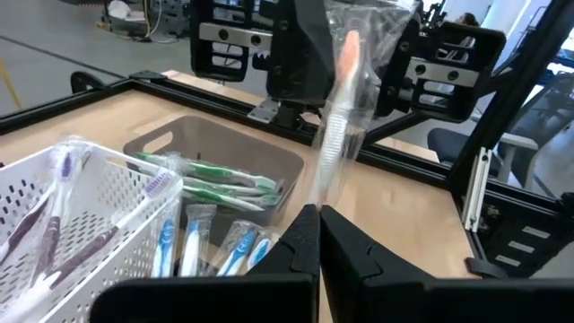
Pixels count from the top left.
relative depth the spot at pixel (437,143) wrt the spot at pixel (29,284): 1.62m
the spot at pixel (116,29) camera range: 3.93m
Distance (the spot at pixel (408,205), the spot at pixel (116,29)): 4.70m
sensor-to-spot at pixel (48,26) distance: 3.49m
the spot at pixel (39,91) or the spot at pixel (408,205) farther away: the spot at pixel (39,91)
